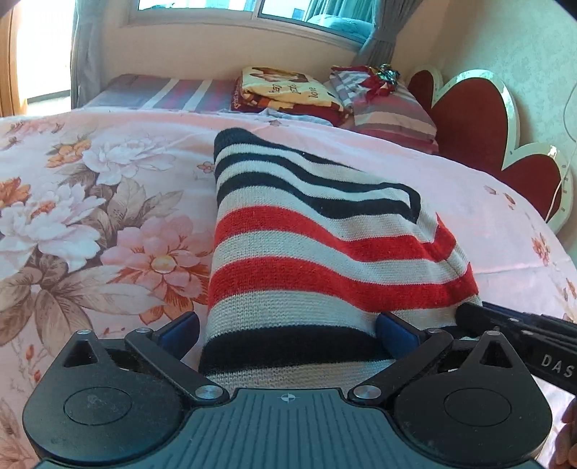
Prompt: From the folded knit sweater at (324,252), how far is the pink floral bedspread at (90,224)? Use metres. Tell me briefly.
Response: 0.188 m

Prompt: is the pink floral bedspread at (90,224) nearer to camera compared to the spot at pixel (183,43)
(Y/N)
Response: Y

Prompt: Find the real distance, not the image one, between the spot at pixel (196,257) and the spot at pixel (384,33). Use metres. Tell me briefly.
Response: Around 1.855 m, point to point.

Prompt: Tell me if the folded knit sweater at (324,252) is nearer to the camera than 0.2 m. (Y/N)
Response: Y

Prompt: What's the distance to the spot at pixel (196,257) from the camera position? Use metres. Tell me briefly.
Response: It's roughly 0.190 m from the lens.

Prompt: Verify: the spot at pixel (320,178) has smaller depth from the camera than the spot at pixel (147,366). (Y/N)
Response: N

Prompt: The spot at pixel (65,245) is how far from the camera? Use metres. Tell me briefly.
Response: The depth is 0.158 m.

Prompt: How far from the camera would you say the spot at pixel (271,85) is? Use metres. Tell me briefly.
Response: 1.026 m or so.

